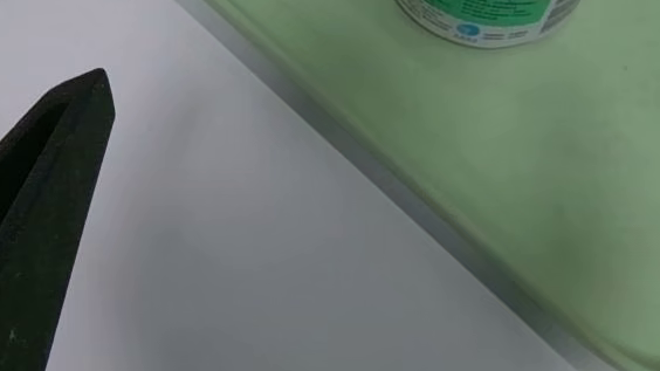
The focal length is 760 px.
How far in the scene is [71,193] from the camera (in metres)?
0.10

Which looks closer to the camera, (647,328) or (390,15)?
(647,328)

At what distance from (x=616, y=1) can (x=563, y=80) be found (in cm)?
3.2

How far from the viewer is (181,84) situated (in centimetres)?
21.4

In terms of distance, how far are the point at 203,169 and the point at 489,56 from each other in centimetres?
8.7

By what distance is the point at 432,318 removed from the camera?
194 mm

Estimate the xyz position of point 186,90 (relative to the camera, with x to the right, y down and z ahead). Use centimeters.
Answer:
(-4.0, -2.7, 21.3)

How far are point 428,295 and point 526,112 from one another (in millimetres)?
58

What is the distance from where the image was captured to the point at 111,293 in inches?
7.72

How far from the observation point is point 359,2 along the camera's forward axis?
0.721 feet

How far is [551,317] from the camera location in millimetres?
192

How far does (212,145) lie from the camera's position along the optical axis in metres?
0.21

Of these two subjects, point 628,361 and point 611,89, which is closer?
point 628,361

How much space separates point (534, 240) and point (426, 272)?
29mm

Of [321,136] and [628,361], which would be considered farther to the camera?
[321,136]

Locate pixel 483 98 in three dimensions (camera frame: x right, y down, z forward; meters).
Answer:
(0.043, -0.024, 0.211)

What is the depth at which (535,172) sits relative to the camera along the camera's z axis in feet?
0.67

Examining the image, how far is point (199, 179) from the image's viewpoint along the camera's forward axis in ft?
0.67

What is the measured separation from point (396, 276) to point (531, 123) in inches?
2.25

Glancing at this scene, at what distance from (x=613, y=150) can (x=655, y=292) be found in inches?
1.53

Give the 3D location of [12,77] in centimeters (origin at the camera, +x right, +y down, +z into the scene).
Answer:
(-9.0, -3.1, 21.4)
